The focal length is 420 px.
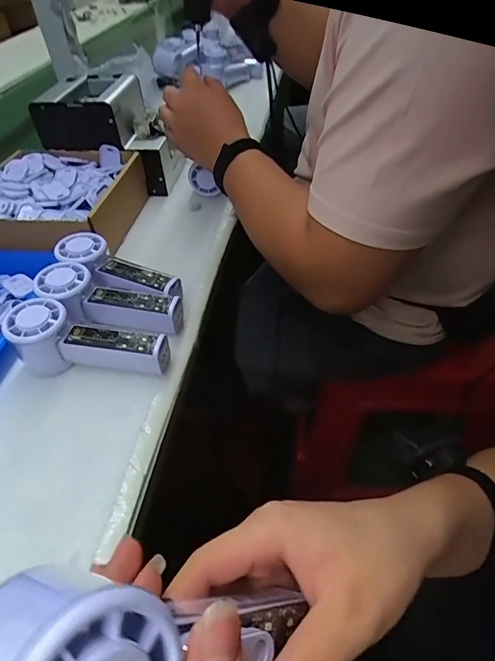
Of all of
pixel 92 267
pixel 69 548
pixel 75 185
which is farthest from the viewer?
pixel 75 185

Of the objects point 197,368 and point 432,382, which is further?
point 197,368

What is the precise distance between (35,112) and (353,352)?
58.1cm

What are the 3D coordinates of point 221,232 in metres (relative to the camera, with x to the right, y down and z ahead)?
(-0.036, -0.139, 0.592)

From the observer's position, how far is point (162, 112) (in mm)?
568

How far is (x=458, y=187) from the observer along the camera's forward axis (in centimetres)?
30.7

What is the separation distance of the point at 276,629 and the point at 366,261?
0.926 ft

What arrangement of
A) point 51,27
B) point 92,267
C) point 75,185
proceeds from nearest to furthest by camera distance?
point 92,267 < point 75,185 < point 51,27

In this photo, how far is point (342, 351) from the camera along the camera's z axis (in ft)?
1.914

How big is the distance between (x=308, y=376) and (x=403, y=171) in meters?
0.368

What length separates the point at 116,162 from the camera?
634mm

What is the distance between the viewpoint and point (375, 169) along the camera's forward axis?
311mm

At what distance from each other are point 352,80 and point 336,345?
359mm

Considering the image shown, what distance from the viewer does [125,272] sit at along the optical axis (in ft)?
1.552

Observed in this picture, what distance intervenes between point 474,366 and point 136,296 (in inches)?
19.44

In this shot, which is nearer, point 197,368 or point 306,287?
point 306,287

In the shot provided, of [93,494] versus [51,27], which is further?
[51,27]

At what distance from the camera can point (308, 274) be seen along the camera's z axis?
41.5cm

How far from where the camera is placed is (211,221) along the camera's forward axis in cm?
63.0

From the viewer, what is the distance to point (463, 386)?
2.117 ft

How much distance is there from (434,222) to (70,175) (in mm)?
497

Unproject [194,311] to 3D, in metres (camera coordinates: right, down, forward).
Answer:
(-0.060, -0.022, 0.477)

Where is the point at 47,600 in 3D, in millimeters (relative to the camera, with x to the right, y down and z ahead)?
(-72, 97, 150)
